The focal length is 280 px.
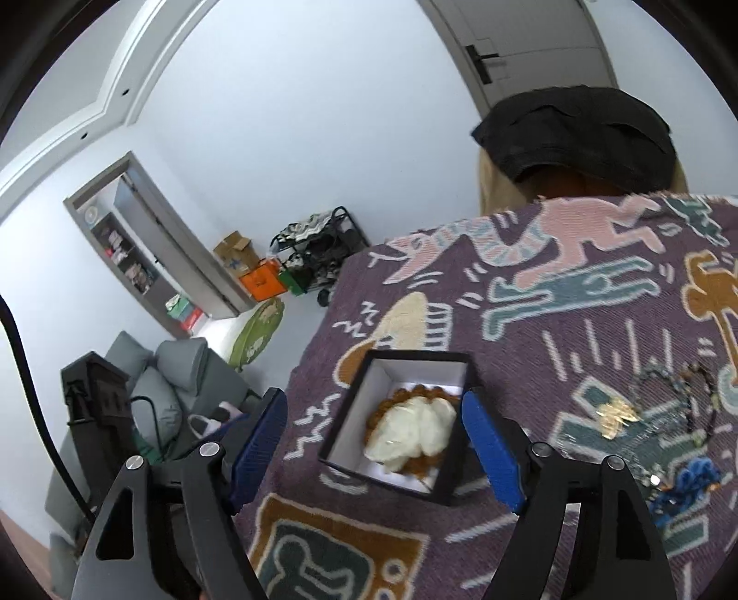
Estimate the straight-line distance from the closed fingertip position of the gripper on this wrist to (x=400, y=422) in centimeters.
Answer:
11.7

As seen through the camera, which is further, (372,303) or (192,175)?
(192,175)

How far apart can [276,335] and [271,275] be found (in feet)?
2.016

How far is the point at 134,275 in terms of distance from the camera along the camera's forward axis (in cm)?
250.8

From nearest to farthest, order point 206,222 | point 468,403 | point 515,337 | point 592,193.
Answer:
point 468,403 → point 515,337 → point 592,193 → point 206,222

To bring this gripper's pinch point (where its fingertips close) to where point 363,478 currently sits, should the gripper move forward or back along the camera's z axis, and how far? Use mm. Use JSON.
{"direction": "forward", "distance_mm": 54}

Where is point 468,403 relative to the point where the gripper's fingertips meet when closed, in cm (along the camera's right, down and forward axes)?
(3.8, -0.1, -2.0)

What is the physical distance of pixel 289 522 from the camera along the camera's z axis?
8.82 inches

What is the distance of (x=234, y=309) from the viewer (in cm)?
271.4

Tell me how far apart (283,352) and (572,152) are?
6.036 feet

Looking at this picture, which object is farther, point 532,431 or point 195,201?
point 195,201

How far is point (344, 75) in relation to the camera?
1.124 meters

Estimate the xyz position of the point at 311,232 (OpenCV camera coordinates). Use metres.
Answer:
(-0.399, -0.550, 1.751)

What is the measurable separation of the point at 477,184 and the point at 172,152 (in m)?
2.400

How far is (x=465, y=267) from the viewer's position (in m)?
0.377

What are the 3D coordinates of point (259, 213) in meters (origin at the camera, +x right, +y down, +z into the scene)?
(-0.897, -0.824, 2.006)

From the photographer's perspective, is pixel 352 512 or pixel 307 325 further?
pixel 307 325

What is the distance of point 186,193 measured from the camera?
1.969 metres

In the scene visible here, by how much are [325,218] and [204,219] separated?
133.5cm

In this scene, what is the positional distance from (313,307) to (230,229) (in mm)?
1107

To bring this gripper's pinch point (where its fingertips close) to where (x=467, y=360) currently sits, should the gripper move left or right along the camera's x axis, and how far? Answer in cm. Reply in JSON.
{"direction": "right", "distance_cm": 7.2}

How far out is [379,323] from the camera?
381 millimetres

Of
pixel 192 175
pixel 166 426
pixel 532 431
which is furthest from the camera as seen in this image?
pixel 192 175

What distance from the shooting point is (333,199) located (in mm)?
1782

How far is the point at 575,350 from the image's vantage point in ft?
0.709

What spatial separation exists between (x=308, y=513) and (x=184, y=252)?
109.15 inches

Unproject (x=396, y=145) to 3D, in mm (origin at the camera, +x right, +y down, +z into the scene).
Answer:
(133, -979, 1400)
